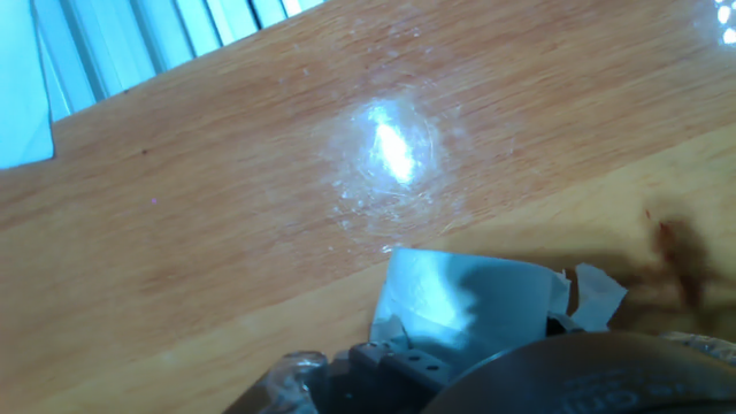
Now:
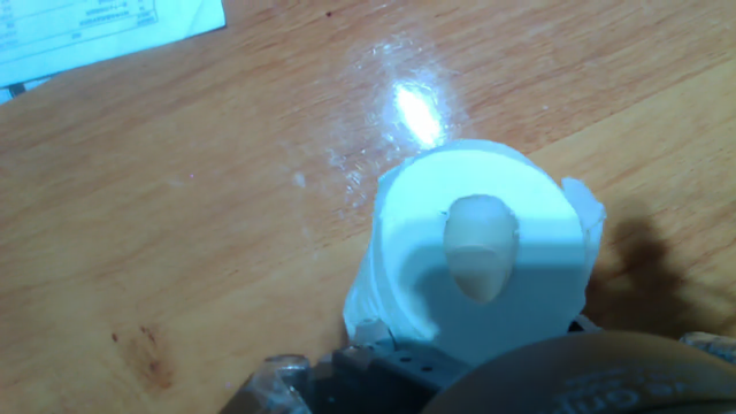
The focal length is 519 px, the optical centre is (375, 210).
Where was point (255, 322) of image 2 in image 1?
out of view
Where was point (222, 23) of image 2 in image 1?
[50, 155]
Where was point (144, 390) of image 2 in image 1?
out of view
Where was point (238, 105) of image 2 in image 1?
[62, 227]
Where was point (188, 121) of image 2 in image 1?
[18, 238]
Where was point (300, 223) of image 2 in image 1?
[110, 337]
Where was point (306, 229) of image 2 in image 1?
[115, 343]
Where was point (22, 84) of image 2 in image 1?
out of view
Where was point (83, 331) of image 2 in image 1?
out of view
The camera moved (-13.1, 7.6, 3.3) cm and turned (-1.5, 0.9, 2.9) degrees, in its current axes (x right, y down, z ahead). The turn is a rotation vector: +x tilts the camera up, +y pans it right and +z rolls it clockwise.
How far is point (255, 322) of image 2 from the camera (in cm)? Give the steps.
Same point in image 1: out of view, so can't triangulate
Estimated depth: about 31.5 cm
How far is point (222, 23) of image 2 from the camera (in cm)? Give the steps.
Same point in image 1: (50, 155)
Lens distortion: small
Without the rotation = (50, 155) rotated by (1.5, -0.9, -2.9) degrees = (35, 158)
Disparity in x = 35 - 222 = -187 px
Pixels from centre = 35 - 375 = -340 px
Depth = (focal length * move right - pixels from centre * move ahead) / disparity = (519 * (-13.1) - (-340) * 3.3) / (-187) = (-6798.9 - (-1122)) / (-187) = -5676.9 / (-187) = 30.4 cm
